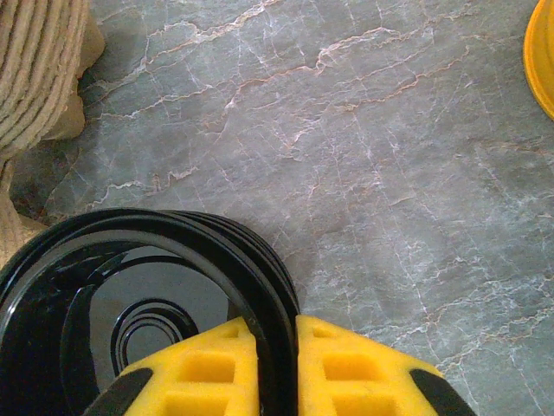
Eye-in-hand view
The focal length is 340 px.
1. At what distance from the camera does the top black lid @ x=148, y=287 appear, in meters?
About 0.105 m from the camera.
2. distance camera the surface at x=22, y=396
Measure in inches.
Roughly 3.9 in from the viewpoint.
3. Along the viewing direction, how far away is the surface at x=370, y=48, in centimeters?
Close to 16.2 cm.
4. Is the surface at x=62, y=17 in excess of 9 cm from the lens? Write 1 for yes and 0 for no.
1
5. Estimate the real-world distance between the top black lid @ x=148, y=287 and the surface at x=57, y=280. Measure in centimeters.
It's about 2.5 cm.
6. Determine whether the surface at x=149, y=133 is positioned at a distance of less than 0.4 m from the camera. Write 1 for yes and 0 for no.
1
